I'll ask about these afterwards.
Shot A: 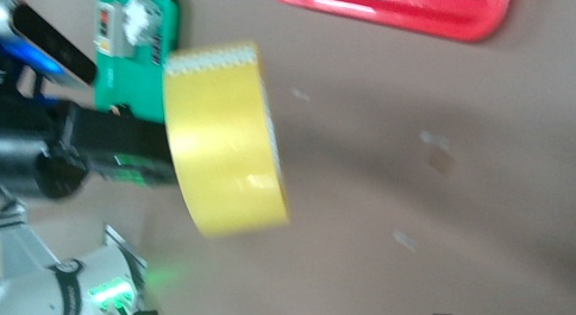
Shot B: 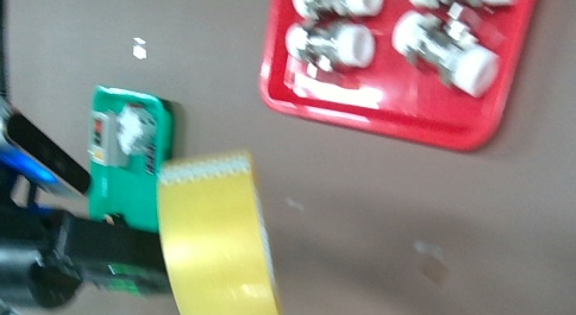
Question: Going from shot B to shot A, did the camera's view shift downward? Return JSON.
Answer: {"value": "yes"}

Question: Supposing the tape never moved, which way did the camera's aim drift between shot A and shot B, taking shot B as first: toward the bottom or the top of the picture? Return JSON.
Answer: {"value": "the bottom"}

